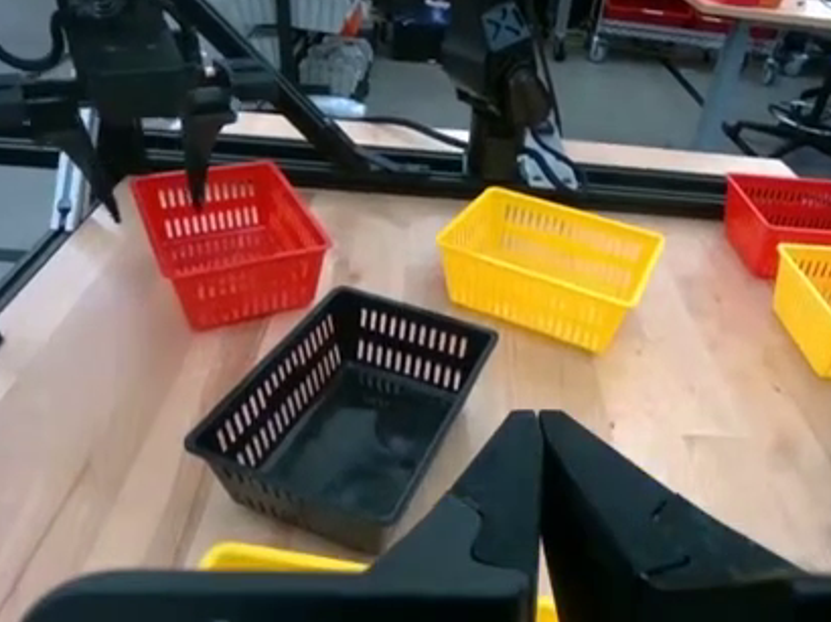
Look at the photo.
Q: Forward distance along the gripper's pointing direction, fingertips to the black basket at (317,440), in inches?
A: about 9.3 in
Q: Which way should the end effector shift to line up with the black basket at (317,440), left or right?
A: left
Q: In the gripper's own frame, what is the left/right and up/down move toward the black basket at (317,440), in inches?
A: left 4.0 in; down 5.6 in
